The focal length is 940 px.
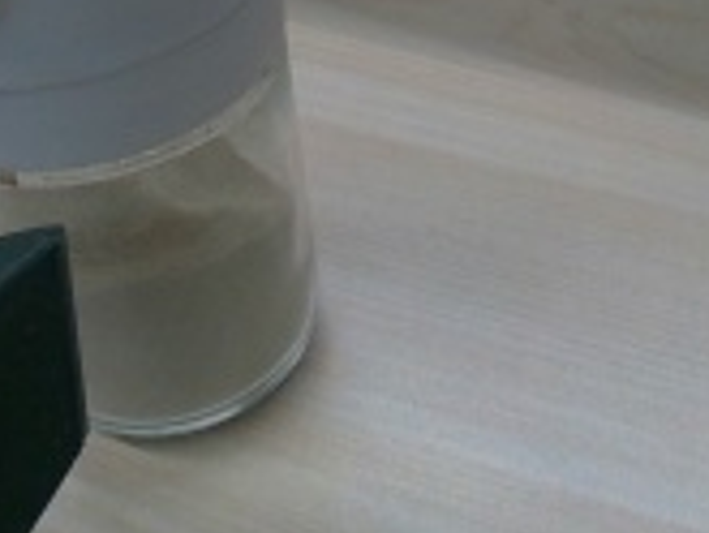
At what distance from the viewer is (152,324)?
18.9 cm

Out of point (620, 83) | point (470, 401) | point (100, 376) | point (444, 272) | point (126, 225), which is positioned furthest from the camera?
point (620, 83)

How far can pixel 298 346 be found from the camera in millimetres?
228

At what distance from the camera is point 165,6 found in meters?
0.136

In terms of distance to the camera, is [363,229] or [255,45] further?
[363,229]

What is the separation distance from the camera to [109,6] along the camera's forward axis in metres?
0.132

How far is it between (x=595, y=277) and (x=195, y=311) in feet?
0.380

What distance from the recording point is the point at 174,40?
0.142 metres

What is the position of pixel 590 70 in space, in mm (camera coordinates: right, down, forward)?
(81, -67, 309)

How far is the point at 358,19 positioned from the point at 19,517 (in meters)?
0.274

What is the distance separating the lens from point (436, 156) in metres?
0.285

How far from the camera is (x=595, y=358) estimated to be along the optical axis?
23.6cm

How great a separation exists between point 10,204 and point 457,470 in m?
0.116

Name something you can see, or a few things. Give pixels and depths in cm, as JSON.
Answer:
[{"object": "white shaker", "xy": [49, 45], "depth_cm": 13.3}]

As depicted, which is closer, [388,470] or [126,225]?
[126,225]

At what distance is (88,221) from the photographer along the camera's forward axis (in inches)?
6.42

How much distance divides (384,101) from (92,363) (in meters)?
0.144

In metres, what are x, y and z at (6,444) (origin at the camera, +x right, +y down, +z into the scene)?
(-0.028, 0.014, 0.080)
